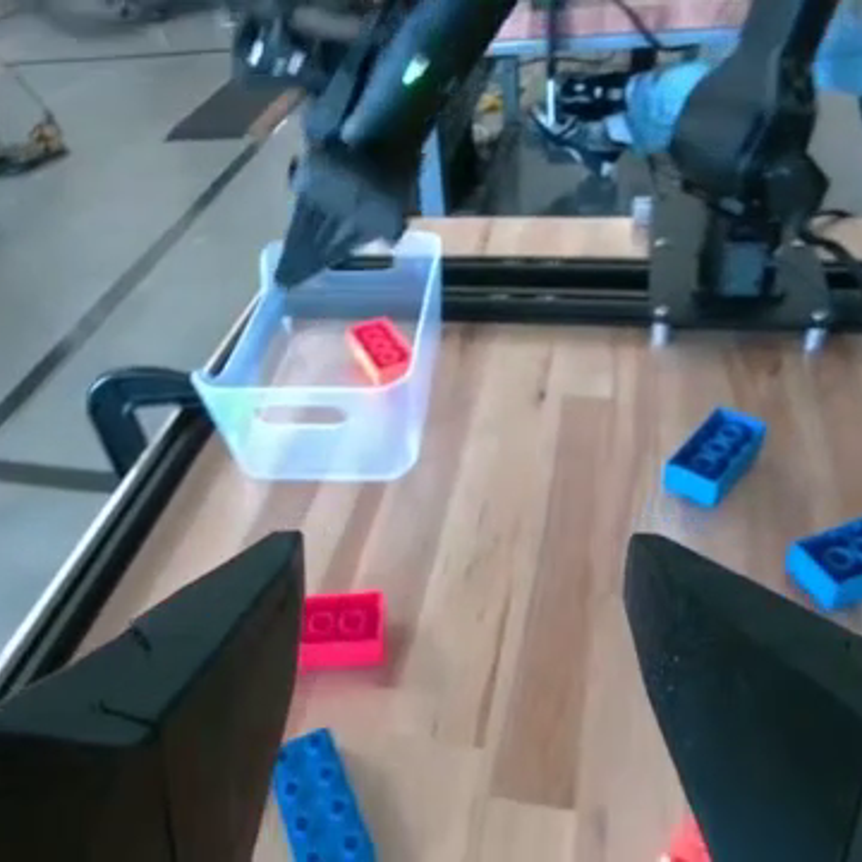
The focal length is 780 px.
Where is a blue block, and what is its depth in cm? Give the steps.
Pixel: (324, 824)
Edge pixels: (284, 815), (352, 793)
Apparent size = sqrt((352 - 284)^2 + (815 - 793)^2) = 71 px
Physical size ≈ 3.0 cm
Depth = focal length * physical size / apparent size = 780 * 3.0 / 71 = 33.0 cm
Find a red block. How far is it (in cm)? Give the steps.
Pixel: (345, 614)
Edge pixels: (341, 595), (341, 666)
Apparent size = 666 - 595 = 71 px
Physical size ≈ 3.6 cm
Depth = focal length * physical size / apparent size = 780 * 3.6 / 71 = 39.5 cm
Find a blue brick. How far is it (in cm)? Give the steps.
Pixel: (707, 465)
Edge pixels: (692, 437), (739, 477)
Apparent size = sqrt((739 - 692)^2 + (477 - 437)^2) = 62 px
Physical size ≈ 3.7 cm
Depth = focal length * physical size / apparent size = 780 * 3.7 / 62 = 46.5 cm
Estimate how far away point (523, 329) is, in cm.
60.9
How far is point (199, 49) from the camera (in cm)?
483.7
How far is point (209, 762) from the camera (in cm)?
6.9
